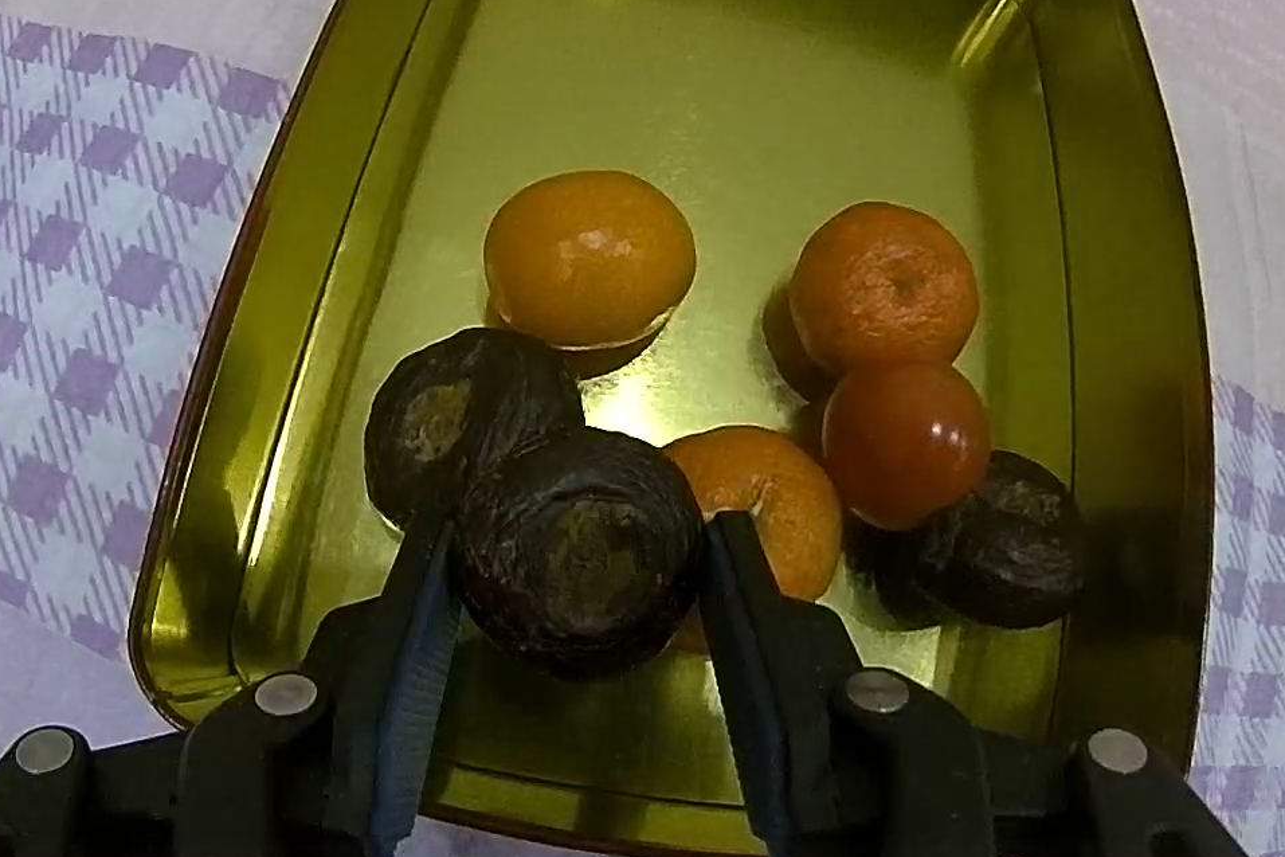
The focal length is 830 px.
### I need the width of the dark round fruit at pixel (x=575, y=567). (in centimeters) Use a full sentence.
The width across the dark round fruit at pixel (x=575, y=567) works out to 3.3 centimeters.

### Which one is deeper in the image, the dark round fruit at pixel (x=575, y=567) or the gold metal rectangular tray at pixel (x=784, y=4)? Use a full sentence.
Of the pair the gold metal rectangular tray at pixel (x=784, y=4) and the dark round fruit at pixel (x=575, y=567), the one farther out is the gold metal rectangular tray.

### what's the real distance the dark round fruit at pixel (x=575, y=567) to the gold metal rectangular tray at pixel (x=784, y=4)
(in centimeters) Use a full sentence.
Between the dark round fruit at pixel (x=575, y=567) and the gold metal rectangular tray at pixel (x=784, y=4), the distance is 16.6 centimeters.

